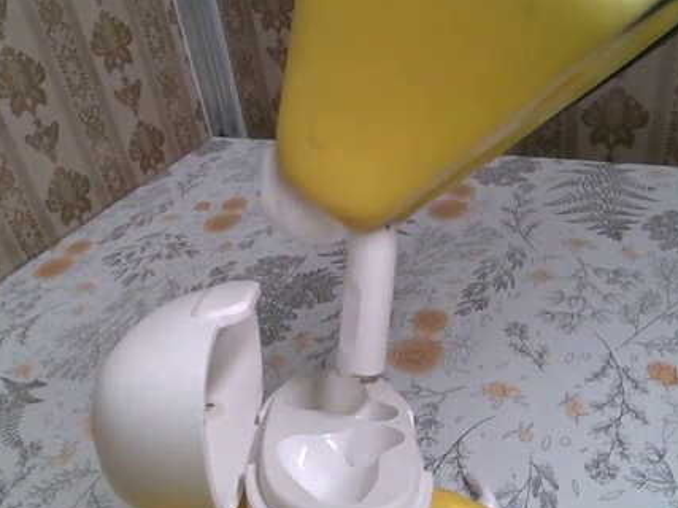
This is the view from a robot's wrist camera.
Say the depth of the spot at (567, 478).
0.343 m or so.
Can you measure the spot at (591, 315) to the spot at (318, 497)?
Close to 0.439 m.
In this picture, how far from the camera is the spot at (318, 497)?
That's 0.064 m.
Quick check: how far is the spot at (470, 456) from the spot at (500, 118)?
Just about 0.337 m.
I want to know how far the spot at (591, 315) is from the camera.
It's roughly 0.460 m from the lens.
